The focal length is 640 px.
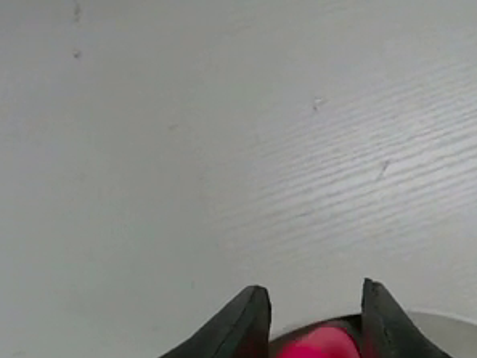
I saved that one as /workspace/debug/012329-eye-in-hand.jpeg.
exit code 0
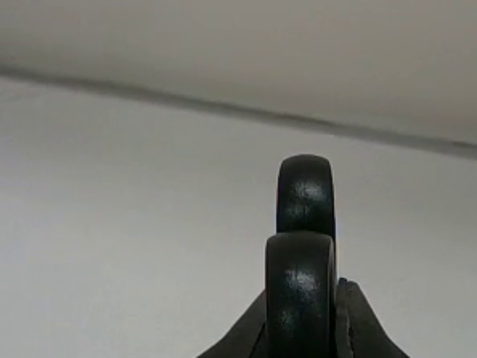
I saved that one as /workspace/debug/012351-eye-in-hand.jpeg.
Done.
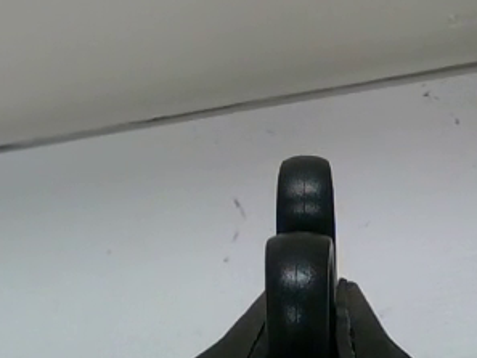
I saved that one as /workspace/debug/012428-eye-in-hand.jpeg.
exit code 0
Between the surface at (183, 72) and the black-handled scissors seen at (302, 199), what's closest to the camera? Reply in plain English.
Pretty sure it's the black-handled scissors seen at (302, 199).
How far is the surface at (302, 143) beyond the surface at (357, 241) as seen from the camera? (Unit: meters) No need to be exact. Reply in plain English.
Just about 0.09 meters.
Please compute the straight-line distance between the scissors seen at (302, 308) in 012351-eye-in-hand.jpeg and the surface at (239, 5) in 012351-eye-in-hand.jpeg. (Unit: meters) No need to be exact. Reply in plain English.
About 0.54 meters.
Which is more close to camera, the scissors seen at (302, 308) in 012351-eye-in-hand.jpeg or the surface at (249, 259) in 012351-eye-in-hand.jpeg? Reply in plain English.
I'd say the scissors seen at (302, 308) in 012351-eye-in-hand.jpeg.
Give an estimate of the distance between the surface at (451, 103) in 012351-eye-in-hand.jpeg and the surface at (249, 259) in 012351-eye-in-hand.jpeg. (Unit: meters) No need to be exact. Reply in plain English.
Just about 0.23 meters.
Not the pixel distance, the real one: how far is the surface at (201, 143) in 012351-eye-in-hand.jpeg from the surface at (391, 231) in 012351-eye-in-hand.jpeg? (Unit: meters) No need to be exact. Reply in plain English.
Just about 0.23 meters.
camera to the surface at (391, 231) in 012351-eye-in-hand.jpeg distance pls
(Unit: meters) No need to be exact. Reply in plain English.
I'd say 0.51 meters.
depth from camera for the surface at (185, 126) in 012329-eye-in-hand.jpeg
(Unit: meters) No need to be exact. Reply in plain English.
Estimated at 0.30 meters.
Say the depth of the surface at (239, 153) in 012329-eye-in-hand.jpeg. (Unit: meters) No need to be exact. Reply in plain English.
0.29 meters or so.
